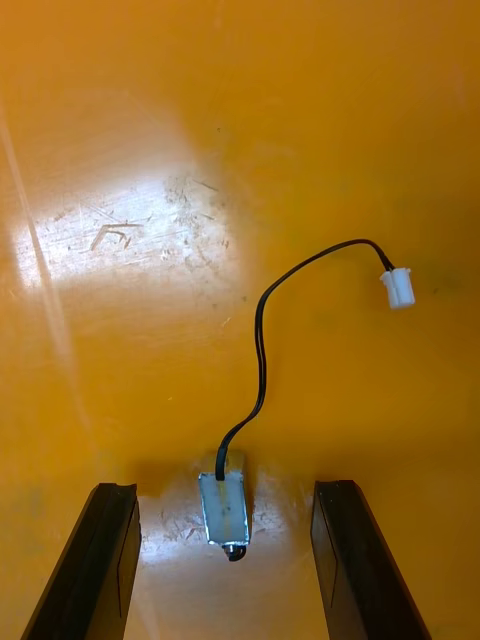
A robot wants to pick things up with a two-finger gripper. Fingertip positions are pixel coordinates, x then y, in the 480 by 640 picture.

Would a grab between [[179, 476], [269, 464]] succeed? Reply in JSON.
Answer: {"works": true}

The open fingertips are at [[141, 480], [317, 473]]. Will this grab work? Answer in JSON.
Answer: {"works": true}

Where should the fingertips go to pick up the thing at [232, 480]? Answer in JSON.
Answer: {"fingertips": [[167, 491], [293, 491]]}

